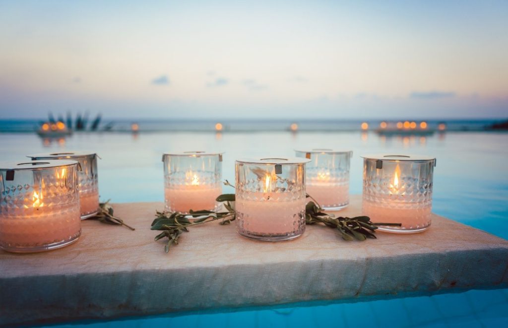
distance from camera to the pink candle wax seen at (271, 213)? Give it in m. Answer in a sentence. The pink candle wax seen at (271, 213) is at a depth of 0.443 m.
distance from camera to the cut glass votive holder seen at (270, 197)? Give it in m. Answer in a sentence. The cut glass votive holder seen at (270, 197) is at a depth of 0.444 m.
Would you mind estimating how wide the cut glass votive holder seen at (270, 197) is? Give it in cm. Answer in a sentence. In reality, the cut glass votive holder seen at (270, 197) is 7.9 cm wide.
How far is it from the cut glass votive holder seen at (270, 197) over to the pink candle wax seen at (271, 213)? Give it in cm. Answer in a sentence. The cut glass votive holder seen at (270, 197) and the pink candle wax seen at (271, 213) sit about 1.7 cm from each other.
